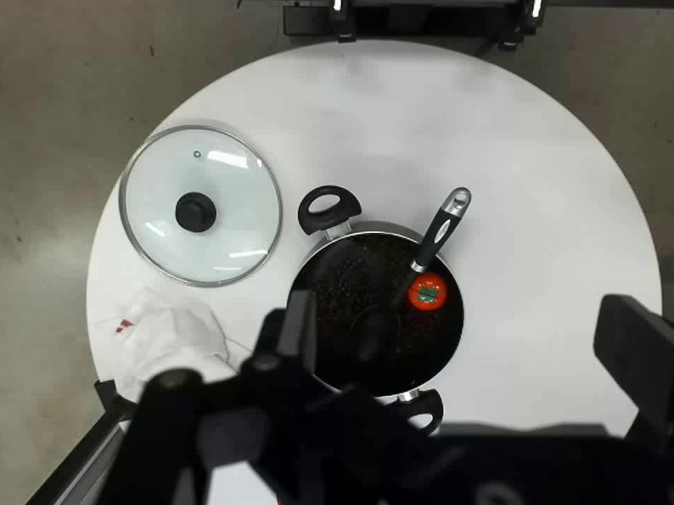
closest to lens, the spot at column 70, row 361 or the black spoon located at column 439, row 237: The black spoon located at column 439, row 237
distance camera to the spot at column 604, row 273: 0.763m
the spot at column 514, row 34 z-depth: 0.582m
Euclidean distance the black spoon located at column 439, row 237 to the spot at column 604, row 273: 0.348m
